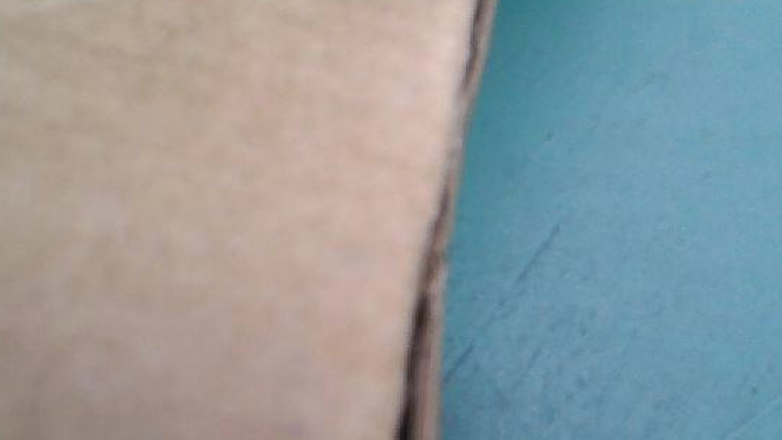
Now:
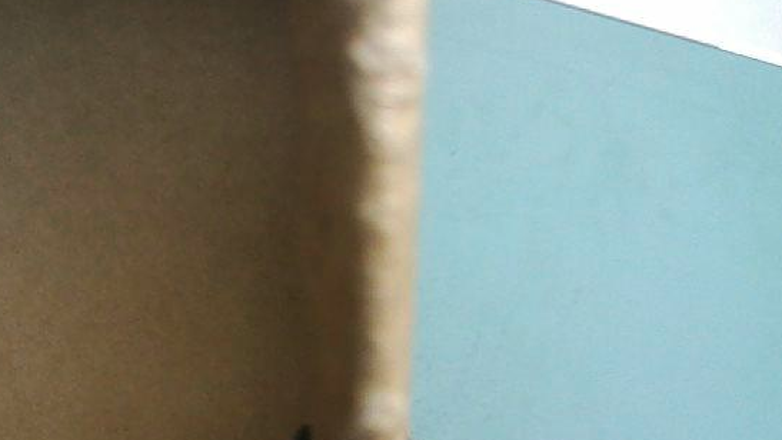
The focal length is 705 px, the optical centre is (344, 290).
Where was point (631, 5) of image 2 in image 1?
out of view
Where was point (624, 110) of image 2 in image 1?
out of view
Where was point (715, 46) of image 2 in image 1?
out of view
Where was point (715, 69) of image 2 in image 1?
out of view
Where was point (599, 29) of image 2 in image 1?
out of view
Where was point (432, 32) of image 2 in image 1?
out of view
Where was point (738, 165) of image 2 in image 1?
out of view
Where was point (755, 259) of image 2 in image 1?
out of view
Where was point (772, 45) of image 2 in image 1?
out of view
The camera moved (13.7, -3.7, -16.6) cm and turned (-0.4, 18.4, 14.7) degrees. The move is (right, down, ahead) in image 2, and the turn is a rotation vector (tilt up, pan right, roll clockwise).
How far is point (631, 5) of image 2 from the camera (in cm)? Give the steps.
In image 1: out of view, so can't triangulate
Depth by eye ≈ 51.7 cm
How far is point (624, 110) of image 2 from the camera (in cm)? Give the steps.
In image 1: out of view, so can't triangulate
Depth by eye ≈ 49.8 cm
